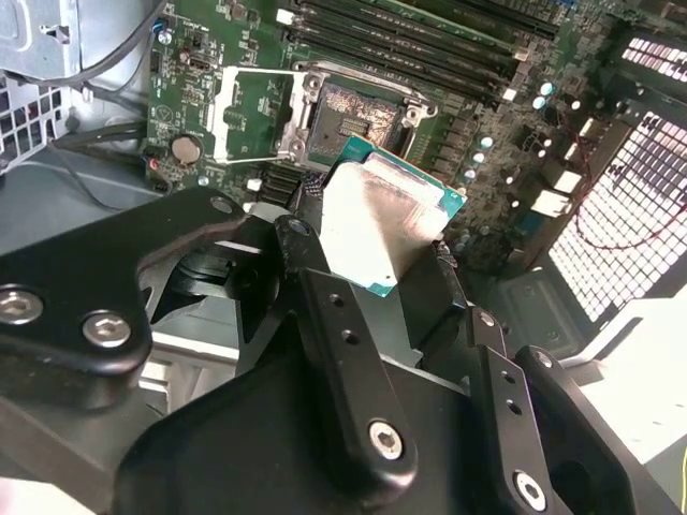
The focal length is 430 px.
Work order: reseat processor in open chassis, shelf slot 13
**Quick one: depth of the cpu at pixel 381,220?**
0.144 m.

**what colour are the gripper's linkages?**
black

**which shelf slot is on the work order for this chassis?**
slot 13

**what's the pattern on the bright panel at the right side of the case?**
It's a grid of small vent openings, like a mesh.

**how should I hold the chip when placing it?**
by its edges, without touching the contacts

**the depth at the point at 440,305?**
0.128 m.

